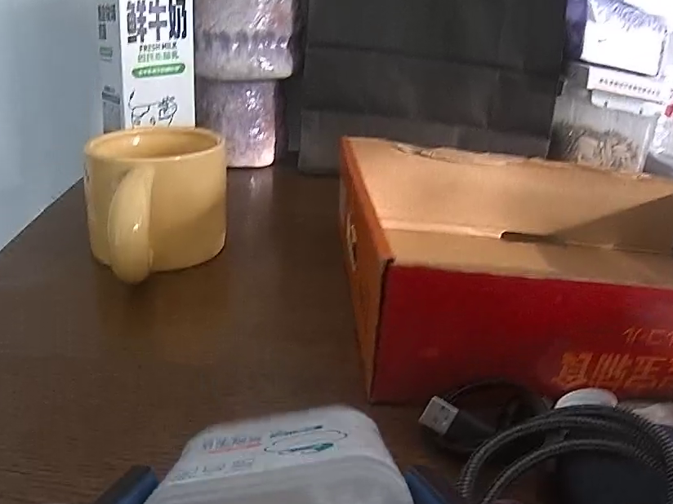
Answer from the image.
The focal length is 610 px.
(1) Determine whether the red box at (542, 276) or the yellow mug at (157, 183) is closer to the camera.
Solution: Pretty sure it's the red box.
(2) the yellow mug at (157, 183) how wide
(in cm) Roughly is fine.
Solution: 9 cm wide.
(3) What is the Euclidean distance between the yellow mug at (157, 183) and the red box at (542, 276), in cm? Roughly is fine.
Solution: Roughly 23 cm.
